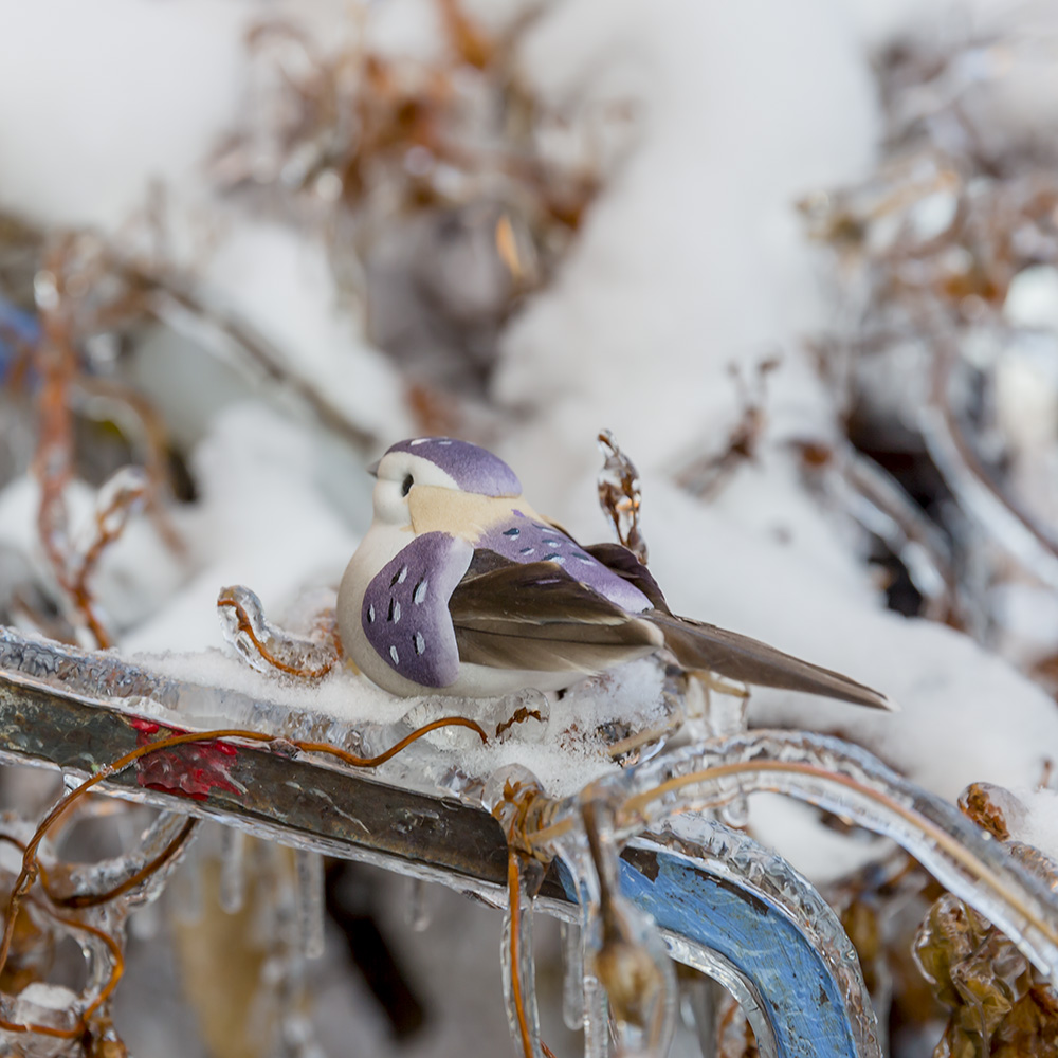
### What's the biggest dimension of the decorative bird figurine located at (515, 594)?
Somewhere around 11.0 centimeters.

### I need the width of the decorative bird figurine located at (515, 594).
I'd estimate 3.8 centimeters.

